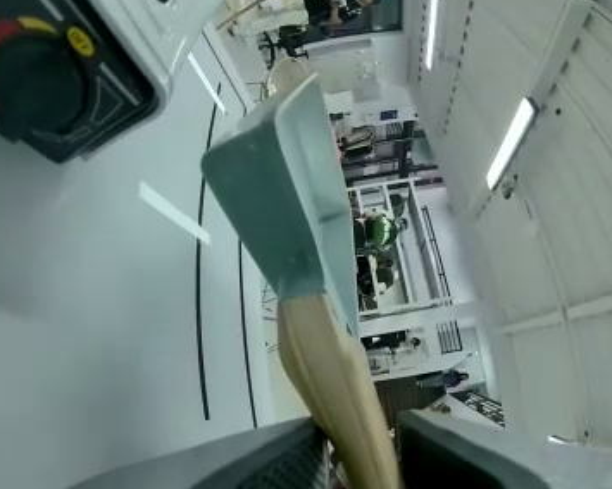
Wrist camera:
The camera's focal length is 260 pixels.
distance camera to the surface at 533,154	2.06 meters
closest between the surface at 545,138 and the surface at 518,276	the surface at 545,138
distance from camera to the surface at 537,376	2.06 meters
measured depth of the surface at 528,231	2.28 meters
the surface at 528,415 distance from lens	2.15 meters
